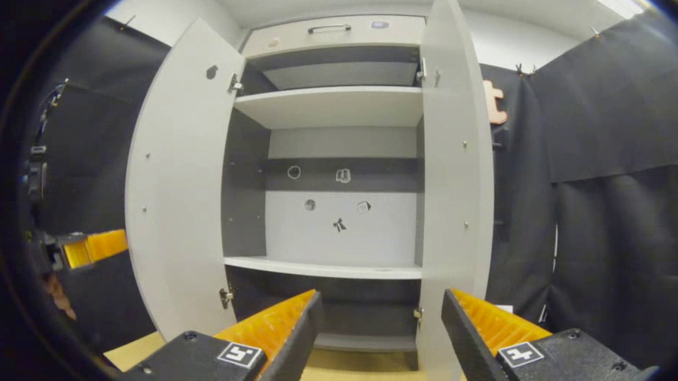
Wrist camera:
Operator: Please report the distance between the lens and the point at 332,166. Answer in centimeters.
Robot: approximately 77.2 cm
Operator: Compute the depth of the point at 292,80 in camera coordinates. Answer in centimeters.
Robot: approximately 70.2 cm
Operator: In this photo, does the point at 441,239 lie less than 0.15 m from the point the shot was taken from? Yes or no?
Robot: no
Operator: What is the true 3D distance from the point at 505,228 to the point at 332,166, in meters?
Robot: approximately 0.800 m
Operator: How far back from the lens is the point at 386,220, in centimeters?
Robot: approximately 73.5 cm
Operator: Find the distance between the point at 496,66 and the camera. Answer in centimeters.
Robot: approximately 99.0 cm
